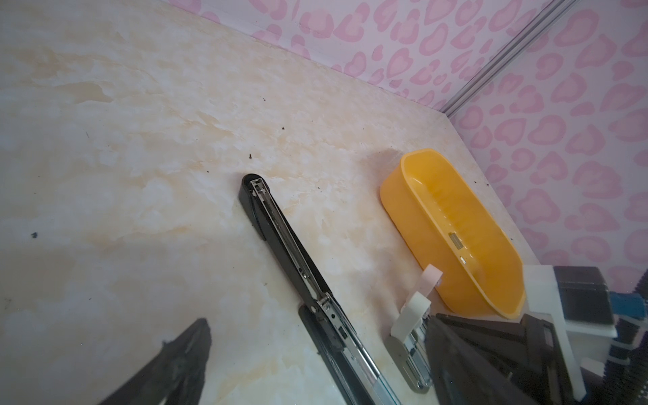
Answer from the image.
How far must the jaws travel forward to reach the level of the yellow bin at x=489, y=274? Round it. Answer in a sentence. Moving straight along its axis, the tool tip reaches the level of the yellow bin at x=489, y=274 after 23 cm.
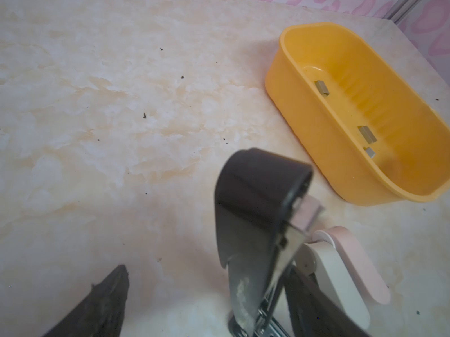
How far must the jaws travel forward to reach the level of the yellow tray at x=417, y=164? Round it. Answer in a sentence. Moving straight along its axis, the tool tip reaches the level of the yellow tray at x=417, y=164 after 17 cm.
